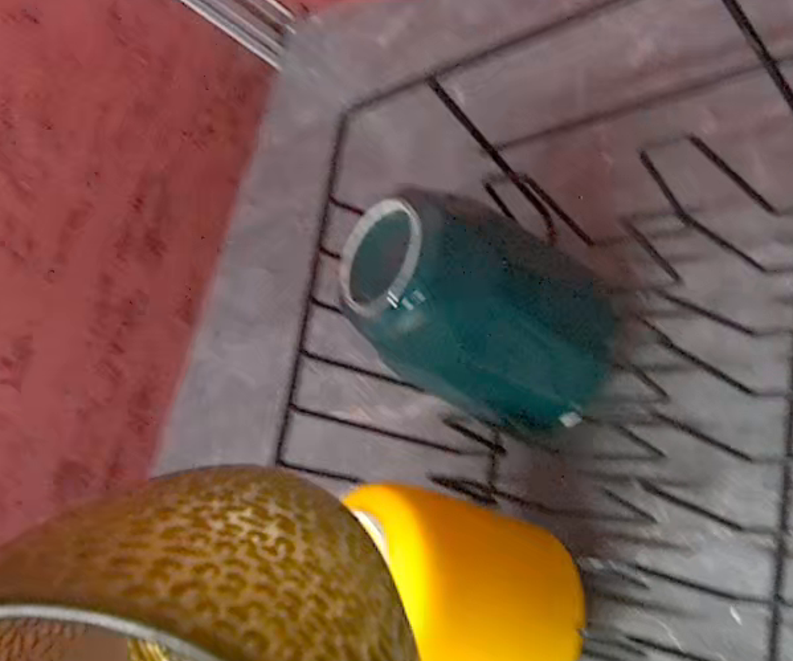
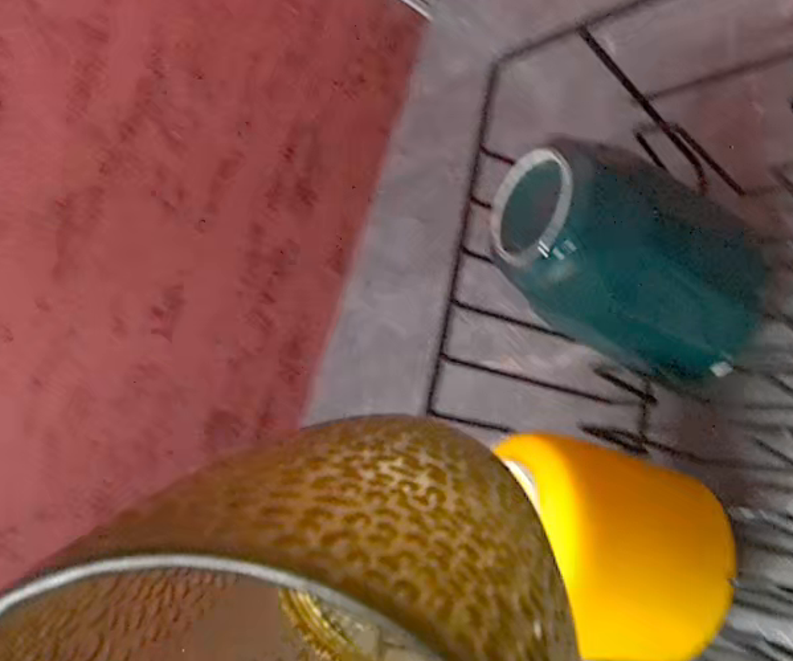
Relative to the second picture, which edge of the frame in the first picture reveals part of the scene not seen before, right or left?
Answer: right
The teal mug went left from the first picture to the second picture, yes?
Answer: no
